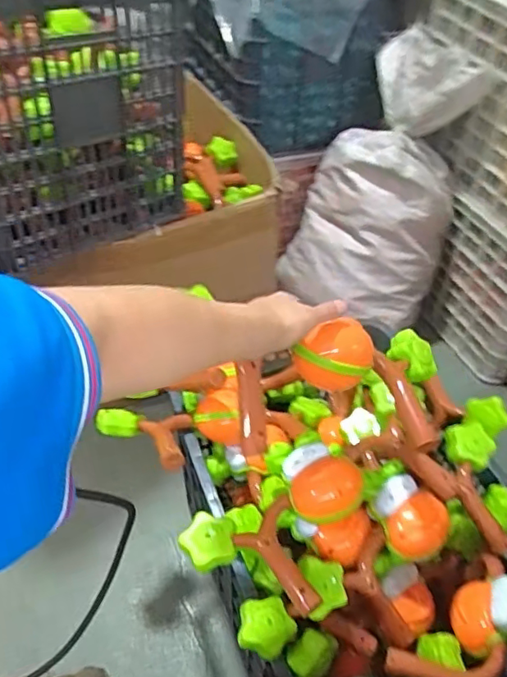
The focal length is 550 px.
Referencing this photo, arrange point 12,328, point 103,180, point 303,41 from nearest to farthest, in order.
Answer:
point 12,328, point 103,180, point 303,41

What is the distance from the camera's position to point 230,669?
3.026 ft

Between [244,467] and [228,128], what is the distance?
0.928 meters

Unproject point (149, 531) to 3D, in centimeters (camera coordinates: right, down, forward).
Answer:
(-21.1, 39.5, 109.4)

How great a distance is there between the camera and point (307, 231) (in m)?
1.475

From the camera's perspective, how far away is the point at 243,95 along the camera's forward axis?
144.0 cm

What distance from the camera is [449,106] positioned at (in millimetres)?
1266

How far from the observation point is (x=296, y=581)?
1.935 ft

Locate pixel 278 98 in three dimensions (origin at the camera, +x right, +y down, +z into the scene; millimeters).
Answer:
(62, -580, 1440)

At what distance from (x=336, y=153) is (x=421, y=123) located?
0.654 ft

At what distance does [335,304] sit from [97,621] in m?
0.813

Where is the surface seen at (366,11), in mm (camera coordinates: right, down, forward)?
(256, -730, 1351)

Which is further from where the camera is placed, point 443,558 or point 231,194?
point 231,194

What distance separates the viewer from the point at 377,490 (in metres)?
0.690

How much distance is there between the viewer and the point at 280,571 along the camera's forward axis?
0.601 m

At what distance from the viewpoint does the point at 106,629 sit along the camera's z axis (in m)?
0.991

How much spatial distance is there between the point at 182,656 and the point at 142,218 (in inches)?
31.66

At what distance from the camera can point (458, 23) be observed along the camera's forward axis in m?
1.353

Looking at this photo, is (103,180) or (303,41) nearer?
(103,180)

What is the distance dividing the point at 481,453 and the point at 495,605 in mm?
205

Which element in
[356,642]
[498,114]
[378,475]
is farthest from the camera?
[498,114]

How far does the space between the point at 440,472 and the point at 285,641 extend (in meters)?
0.283
